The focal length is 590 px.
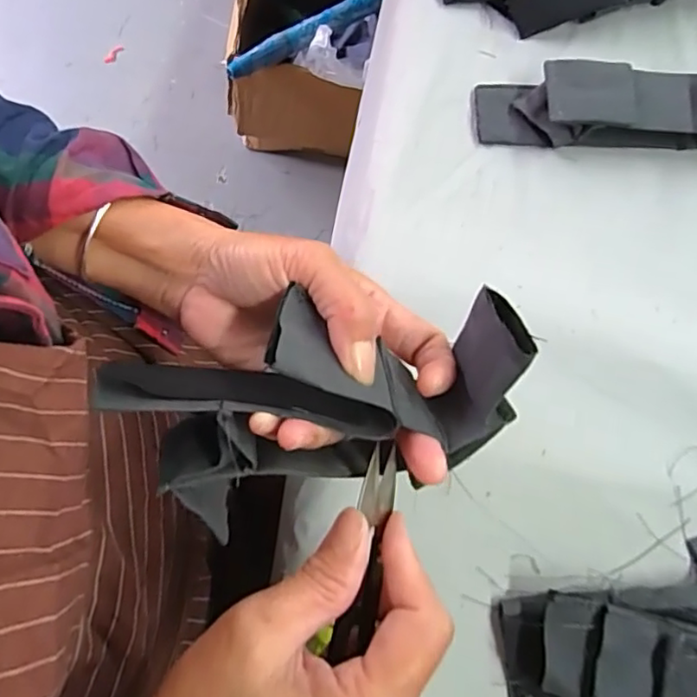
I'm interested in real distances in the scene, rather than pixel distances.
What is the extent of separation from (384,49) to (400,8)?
0.04m

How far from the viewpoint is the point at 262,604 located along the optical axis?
21.8 centimetres

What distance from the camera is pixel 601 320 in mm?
366

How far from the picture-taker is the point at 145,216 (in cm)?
26.9

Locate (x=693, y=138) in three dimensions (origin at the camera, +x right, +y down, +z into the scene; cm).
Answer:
(21.8, -14.0, 39.2)

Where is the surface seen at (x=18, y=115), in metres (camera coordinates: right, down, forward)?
(-0.175, -0.124, 0.275)

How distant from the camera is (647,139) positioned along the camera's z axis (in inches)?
15.65

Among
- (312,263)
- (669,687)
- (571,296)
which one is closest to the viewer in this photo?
(312,263)

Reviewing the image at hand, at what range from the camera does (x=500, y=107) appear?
38.8 centimetres

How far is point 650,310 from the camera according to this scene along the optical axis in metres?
0.37

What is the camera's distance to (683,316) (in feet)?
1.24

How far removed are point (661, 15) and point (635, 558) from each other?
37.4cm

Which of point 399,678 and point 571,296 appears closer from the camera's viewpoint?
point 399,678

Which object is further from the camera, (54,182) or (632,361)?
(632,361)

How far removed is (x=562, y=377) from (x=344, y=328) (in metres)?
0.17

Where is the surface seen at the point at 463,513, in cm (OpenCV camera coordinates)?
(5.5, 8.0, 33.1)

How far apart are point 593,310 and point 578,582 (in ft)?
0.48

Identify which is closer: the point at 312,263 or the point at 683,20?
the point at 312,263

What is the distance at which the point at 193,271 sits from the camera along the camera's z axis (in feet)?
0.87

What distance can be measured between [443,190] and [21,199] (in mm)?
248

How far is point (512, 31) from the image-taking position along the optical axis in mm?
410

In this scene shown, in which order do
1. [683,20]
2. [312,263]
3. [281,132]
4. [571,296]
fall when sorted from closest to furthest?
[312,263] < [571,296] < [683,20] < [281,132]

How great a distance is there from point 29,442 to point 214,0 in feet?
4.45
